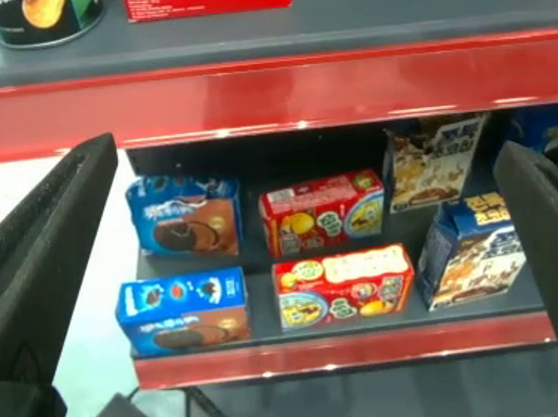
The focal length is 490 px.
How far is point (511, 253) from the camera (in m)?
0.512
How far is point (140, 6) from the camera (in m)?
0.276
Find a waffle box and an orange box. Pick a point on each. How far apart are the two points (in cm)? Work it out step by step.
Waffle box: at (470, 258), depth ≈ 50.2 cm
Orange box: at (348, 286), depth ≈ 52.5 cm
Offset in the image plane ≈ 12.7 cm
Depth offset = 52.5 − 50.2 = 2.3 cm
Total distance = √(offset in the image plane² + depth offset²) = √(12.7² + 2.3²) = 12.9 cm
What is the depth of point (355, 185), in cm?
59.6
